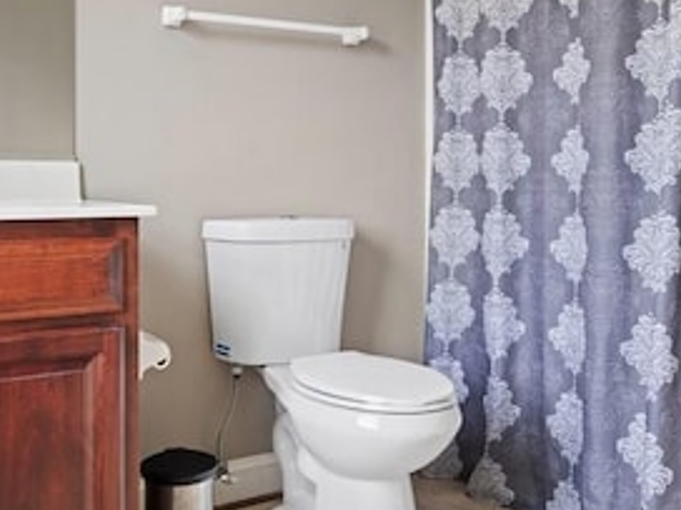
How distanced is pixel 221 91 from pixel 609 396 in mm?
1278

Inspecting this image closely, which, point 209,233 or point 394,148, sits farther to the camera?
point 394,148

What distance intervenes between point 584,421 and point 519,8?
1.12 meters

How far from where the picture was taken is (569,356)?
228 centimetres

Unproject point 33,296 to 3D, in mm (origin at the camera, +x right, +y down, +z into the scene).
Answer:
(-582, 76, 1622)

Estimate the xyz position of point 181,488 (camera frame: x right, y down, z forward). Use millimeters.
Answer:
(-366, 531, 2006)

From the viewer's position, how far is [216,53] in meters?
2.33

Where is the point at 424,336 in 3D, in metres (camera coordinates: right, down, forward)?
(0.26, 0.25, 2.78)

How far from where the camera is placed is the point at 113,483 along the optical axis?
1.73 metres

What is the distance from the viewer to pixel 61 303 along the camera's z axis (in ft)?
5.42

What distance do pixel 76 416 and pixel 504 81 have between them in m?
1.46

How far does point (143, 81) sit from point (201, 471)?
0.99 meters

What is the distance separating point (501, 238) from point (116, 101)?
1126 millimetres

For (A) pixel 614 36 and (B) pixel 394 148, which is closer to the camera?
(A) pixel 614 36

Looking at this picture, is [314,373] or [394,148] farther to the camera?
[394,148]

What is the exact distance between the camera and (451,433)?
6.42 ft

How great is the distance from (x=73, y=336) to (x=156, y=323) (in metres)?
0.64

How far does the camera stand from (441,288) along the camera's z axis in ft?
8.78

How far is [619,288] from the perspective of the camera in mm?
2099

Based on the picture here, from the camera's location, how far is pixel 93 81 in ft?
7.04

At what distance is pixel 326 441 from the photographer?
1.99m
